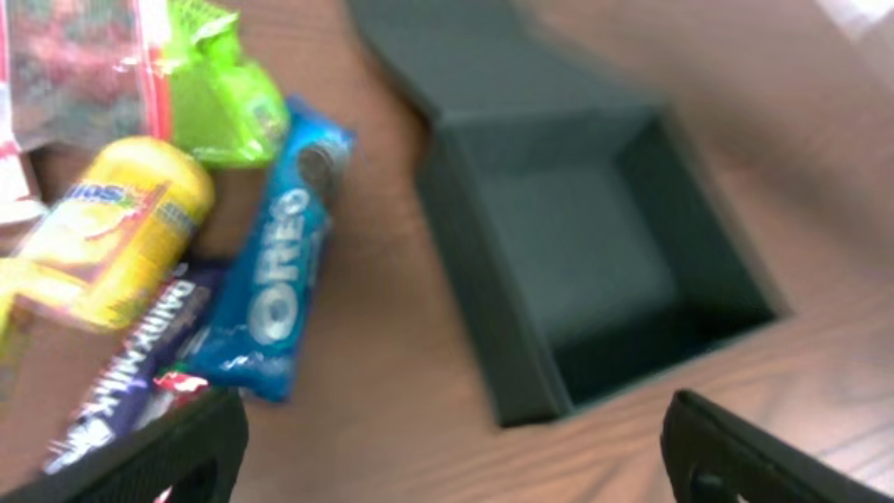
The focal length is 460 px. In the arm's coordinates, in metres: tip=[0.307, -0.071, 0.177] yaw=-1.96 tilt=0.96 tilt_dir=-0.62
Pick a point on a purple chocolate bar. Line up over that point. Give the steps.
Purple chocolate bar: pixel (123, 375)
Spot straight below the gripper: (343, 452)
Gap right in the image ≈ -0.111 m
Gap up in the image ≈ 0.030 m
Image right, in the arm's axes = (cos(yaw), sin(yaw)) = (cos(-1.96), sin(-1.96)) = (-0.379, -0.925)
Image up, in the arm's axes = (-sin(yaw), cos(yaw)) = (0.925, -0.379)
Move = gap right * image right + gap up * image up = -0.111 * (-0.379, -0.925) + 0.030 * (0.925, -0.379) = (0.070, 0.091) m
Target = tip + move = (0.307, -0.071) + (0.070, 0.091) = (0.377, 0.020) m
Distance to move = sqrt(0.070^2 + 0.091^2) = 0.115 m
Lined up already (within 0.02 m)? 0.115 >= 0.02, so no
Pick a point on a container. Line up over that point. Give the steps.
Container: pixel (475, 287)
Spot straight below the gripper: (343, 452)
Gap right in the image ≈ 0.066 m
Gap up in the image ≈ 0.095 m
Image right, in the arm's axes = (cos(yaw), sin(yaw)) = (cos(-1.96), sin(-1.96)) = (-0.379, -0.925)
Image up, in the arm's axes = (-sin(yaw), cos(yaw)) = (0.925, -0.379)
Move = gap right * image right + gap up * image up = 0.066 * (-0.379, -0.925) + 0.095 * (0.925, -0.379) = (0.063, -0.097) m
Target = tip + move = (0.307, -0.071) + (0.063, -0.097) = (0.370, -0.168) m
Distance to move = sqrt(0.063^2 + (-0.097)^2) = 0.116 m
Lined up already (within 0.02 m)? 0.116 >= 0.02, so no
